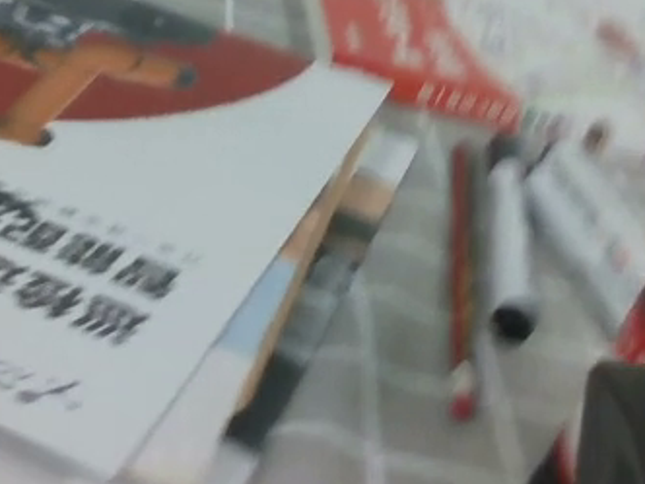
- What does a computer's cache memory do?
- It keeps frequently used data close to the processor so it can be reached faster.
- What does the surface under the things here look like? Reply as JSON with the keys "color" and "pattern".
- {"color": "grey", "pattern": "white lines"}
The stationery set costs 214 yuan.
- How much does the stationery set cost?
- The stationery set costs 214 yuan.
- how far is it the pen at 463,282 to point 203,418
Use a full sentence.
- The distance from the pen at 463,282 to point 203,418 is 16.0cm.
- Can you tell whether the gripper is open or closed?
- Can't tell from this view
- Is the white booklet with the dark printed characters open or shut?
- The booklet is shut, with its cover facing up.
- Range to the pen at 463,282? Use a full sentence.
- The camera depth at the pen at 463,282 is 44.5cm.
